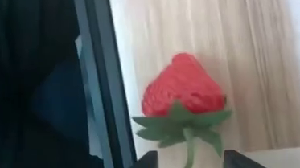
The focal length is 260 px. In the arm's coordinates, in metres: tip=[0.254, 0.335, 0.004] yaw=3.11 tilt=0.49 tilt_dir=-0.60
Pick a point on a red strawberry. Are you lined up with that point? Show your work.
Red strawberry: pixel (183, 89)
Where the gripper would land: (198, 152)
Offset right in the picture ≈ 0.003 m
Offset up in the picture ≈ 0.029 m
Picture right, in the arm's axes = (cos(yaw), sin(yaw)) = (cos(3.11), sin(3.11)) = (-1.000, 0.032)
Picture up, in the arm's axes = (-sin(yaw), cos(yaw)) = (-0.032, -1.000)
Move = offset right · picture right + offset up · picture up = 0.003 · (-1.000, 0.032) + 0.029 · (-0.032, -1.000) = (-0.004, -0.029) m
Target = tip + move = (0.254, 0.335) + (-0.004, -0.029) = (0.250, 0.306) m
Length of the move = √((-0.004)² + (-0.029)²) = 0.029 m
Lined up (within 0.02 m)? 0.029 ≥ 0.02, so no
